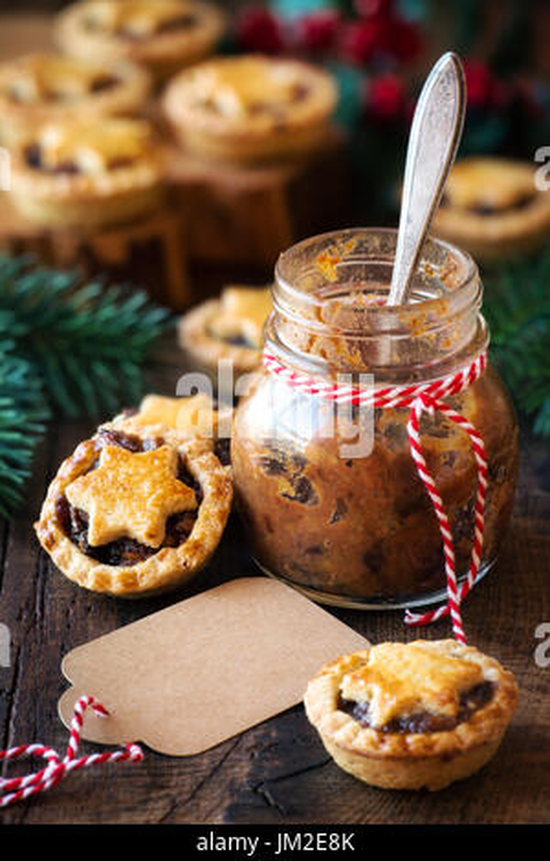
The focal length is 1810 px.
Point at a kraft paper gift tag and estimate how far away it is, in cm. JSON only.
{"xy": [206, 665], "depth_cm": 50.1}
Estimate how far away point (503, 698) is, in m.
0.462
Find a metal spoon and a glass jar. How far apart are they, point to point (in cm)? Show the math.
Metal spoon: pixel (428, 165), depth ≈ 49.3 cm
Glass jar: pixel (363, 457), depth ≈ 49.4 cm
Gap across the image ≈ 8.1 cm
Depth gap = 49.4 - 49.3 = 0.1 cm
Straight-line distance = √(gap across the image² + depth gap²) = √(8.1² + 0.1²) = 8.1 cm
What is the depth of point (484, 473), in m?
0.501
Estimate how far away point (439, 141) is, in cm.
49.0
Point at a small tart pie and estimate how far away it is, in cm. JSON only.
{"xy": [413, 711], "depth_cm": 45.9}
